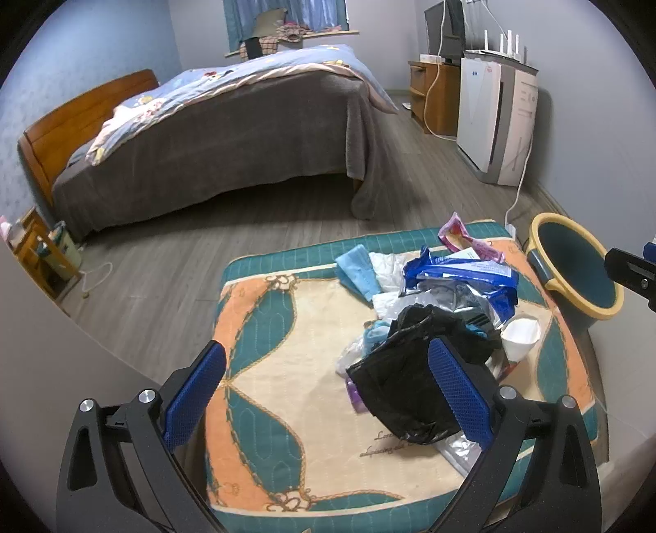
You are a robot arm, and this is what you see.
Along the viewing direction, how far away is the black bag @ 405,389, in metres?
I'd estimate 0.187 metres.
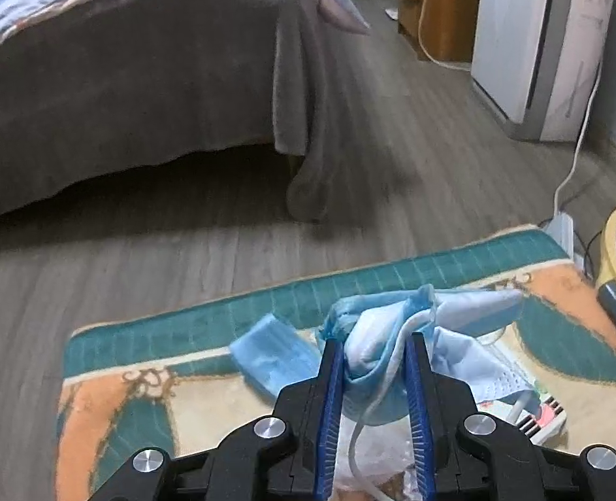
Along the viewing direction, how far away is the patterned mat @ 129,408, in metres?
I'd estimate 0.292 metres.
